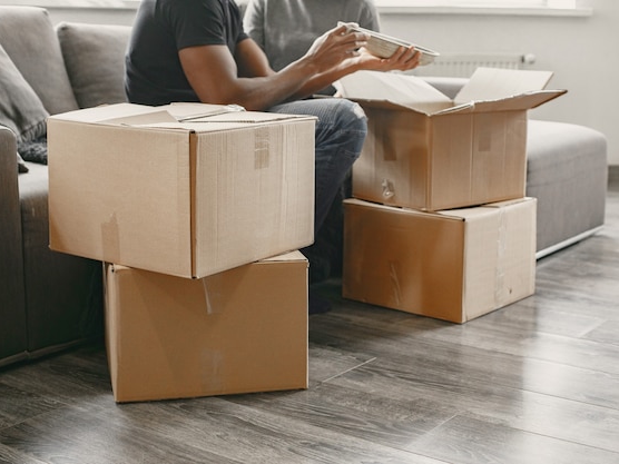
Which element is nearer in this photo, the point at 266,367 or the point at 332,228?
the point at 266,367

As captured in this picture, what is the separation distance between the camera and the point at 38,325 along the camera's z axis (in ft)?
6.79

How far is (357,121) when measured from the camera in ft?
7.77

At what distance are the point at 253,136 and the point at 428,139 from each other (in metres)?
0.70

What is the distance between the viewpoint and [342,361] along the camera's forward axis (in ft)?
6.94

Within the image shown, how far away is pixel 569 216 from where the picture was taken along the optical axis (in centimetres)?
318

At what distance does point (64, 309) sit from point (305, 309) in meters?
0.58

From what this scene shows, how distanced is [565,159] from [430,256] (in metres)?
0.91

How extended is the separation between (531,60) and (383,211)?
233 centimetres

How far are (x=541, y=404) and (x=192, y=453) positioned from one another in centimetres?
70

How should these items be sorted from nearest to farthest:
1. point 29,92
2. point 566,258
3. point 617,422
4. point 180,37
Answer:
point 617,422 < point 180,37 < point 29,92 < point 566,258

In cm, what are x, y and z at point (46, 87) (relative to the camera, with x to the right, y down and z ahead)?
(-77, -42, 274)

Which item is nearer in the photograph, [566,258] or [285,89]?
[285,89]

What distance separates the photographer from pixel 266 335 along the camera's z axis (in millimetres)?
1910

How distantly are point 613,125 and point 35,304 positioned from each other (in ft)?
11.3

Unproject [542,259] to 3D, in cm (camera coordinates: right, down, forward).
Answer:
(77, 9, 308)

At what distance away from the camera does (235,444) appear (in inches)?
65.4

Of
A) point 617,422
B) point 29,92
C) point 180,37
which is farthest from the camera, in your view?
point 29,92

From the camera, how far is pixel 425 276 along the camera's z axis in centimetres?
244

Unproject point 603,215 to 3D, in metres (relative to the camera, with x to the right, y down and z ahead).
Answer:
(1.09, -0.06, 3.45)

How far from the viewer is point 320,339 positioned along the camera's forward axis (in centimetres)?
226

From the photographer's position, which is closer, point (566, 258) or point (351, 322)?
point (351, 322)

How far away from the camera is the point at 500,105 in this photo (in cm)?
240
